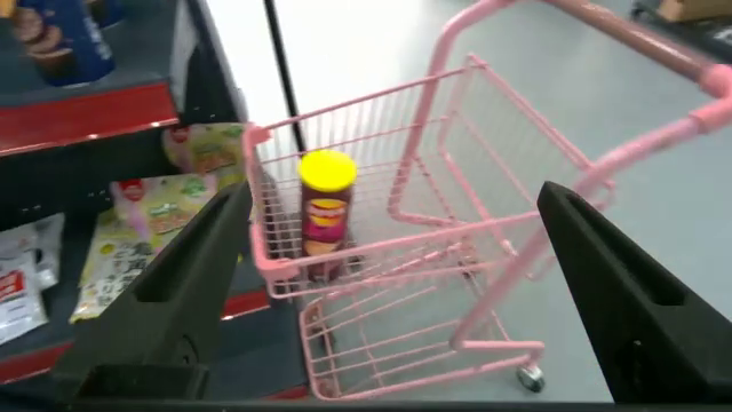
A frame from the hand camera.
> Set the gripper width for the yellow lid near <326, 165>: how wide is it? Tell me briefly.
Looks like 6.9 centimeters.
> Which one is more distant from the lens: the yellow lid near <326, 165> or the can near <54, 26>? Tell me briefly.
The farther one is the yellow lid.
> Taking depth into account, what's the distance between the yellow lid near <326, 165> and the can near <54, 26>? Tell me briefly.
The distance is about 28.4 centimeters.
